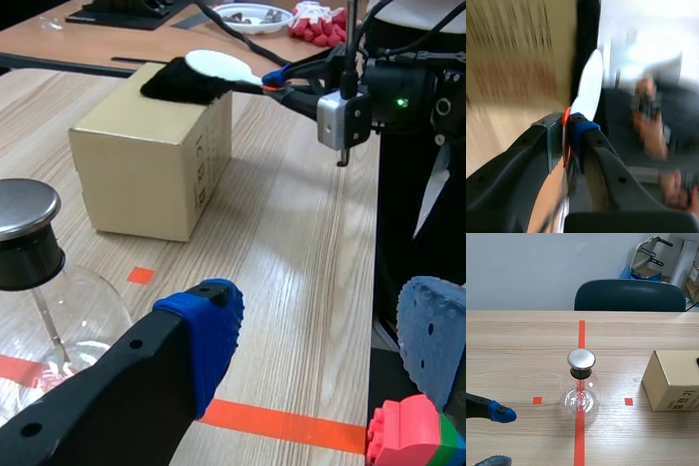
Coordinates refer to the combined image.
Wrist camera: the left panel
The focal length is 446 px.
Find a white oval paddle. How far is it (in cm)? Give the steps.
Position in the image: (220, 66)
Edge pixels: (184, 58), (252, 72)
Size in pixels = √((252 − 184)² + (72 − 58)²) = 69 px
Physical size ≈ 7.2 cm
Distance from the camera = focal length × physical size ÷ size in pixels = 446 × 7.2 ÷ 69 = 46.5 cm
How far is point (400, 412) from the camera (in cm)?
27.4
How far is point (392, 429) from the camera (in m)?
0.270
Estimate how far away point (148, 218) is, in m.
0.416
